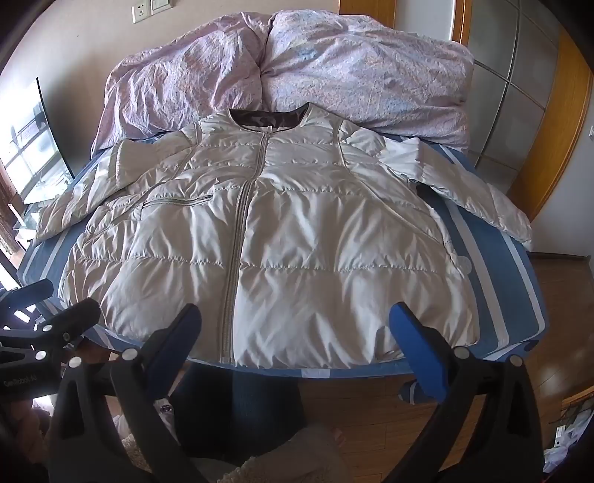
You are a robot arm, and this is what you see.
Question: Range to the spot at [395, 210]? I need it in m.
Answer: It's 0.280 m away.

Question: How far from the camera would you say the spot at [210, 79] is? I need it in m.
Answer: The spot at [210, 79] sits about 0.442 m away.

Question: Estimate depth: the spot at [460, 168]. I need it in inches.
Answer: 15.9 in from the camera.

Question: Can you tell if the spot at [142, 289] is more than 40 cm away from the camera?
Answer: No.

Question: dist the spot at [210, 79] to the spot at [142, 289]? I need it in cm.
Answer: Looks like 53.1 cm.

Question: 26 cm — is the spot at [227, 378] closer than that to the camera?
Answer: No.

